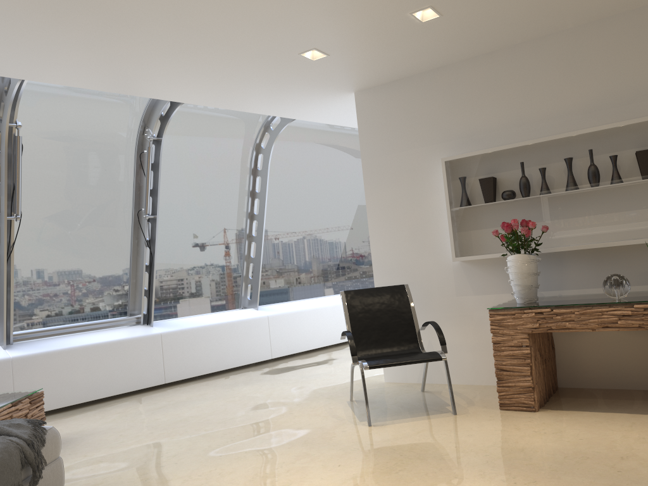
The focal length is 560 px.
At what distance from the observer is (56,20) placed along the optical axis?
3558 mm

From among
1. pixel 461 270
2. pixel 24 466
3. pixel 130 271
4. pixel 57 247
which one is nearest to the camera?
pixel 24 466

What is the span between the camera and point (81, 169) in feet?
19.7

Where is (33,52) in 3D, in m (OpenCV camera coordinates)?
(-2.07, -1.35, 3.99)

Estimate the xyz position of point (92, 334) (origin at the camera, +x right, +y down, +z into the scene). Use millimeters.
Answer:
(-2520, 996, 6114)

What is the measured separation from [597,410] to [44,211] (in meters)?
5.37

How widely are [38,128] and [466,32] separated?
4.17m

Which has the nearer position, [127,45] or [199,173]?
[127,45]

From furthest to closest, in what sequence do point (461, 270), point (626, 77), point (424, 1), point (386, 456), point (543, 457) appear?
point (461, 270), point (626, 77), point (424, 1), point (386, 456), point (543, 457)

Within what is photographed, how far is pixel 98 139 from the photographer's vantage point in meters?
6.03

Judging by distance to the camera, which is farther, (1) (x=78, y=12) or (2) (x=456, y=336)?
(2) (x=456, y=336)

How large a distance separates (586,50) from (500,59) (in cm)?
69

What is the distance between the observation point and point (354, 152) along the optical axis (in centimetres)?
869

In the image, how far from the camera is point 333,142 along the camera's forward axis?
326 inches

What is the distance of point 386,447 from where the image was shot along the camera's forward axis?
3.56 metres

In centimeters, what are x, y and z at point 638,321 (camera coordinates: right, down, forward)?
(203, 51, 363)

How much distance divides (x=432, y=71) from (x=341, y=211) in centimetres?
386

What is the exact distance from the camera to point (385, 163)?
215 inches

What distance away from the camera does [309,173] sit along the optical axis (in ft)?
27.0

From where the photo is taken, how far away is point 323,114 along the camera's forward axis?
6.35 m

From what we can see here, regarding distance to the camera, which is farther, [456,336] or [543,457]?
[456,336]

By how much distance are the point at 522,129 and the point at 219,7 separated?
267 cm

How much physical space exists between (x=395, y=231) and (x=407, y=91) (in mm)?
1333
